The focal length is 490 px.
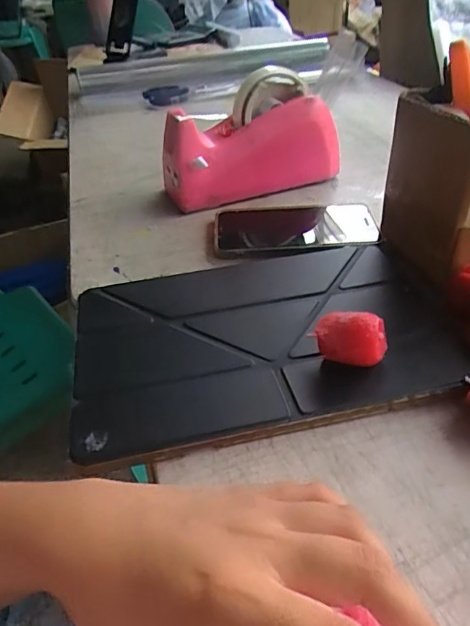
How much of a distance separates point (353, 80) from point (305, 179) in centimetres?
48.1

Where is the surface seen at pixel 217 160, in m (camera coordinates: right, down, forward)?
(-0.019, -0.162, 0.521)

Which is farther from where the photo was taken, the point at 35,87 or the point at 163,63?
the point at 35,87

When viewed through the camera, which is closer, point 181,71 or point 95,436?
point 95,436

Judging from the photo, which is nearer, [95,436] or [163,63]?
[95,436]

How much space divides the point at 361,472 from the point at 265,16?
2.600m

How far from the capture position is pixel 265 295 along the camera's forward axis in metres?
0.395

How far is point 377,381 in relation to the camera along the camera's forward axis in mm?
313

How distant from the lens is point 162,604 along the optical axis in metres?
0.171

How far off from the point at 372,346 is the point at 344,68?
885 millimetres

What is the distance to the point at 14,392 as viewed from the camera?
0.816m

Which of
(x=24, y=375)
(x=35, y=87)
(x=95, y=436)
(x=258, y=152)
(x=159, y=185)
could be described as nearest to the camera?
(x=95, y=436)

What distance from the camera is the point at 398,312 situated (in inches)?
15.06

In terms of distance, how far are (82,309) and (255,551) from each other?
0.268m

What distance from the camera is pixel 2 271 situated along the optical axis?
150.5cm

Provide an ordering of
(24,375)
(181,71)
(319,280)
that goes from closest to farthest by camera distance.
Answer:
(319,280) < (24,375) < (181,71)

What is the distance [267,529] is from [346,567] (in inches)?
1.25

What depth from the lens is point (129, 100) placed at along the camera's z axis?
0.940 meters

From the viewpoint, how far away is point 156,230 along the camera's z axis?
0.514m

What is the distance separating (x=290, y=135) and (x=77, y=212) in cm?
25.4

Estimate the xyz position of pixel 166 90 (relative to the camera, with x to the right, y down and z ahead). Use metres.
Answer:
(-0.133, -0.434, 0.956)

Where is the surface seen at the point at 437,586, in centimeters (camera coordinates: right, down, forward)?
(9.5, 12.9, 23.0)

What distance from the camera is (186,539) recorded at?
0.183m
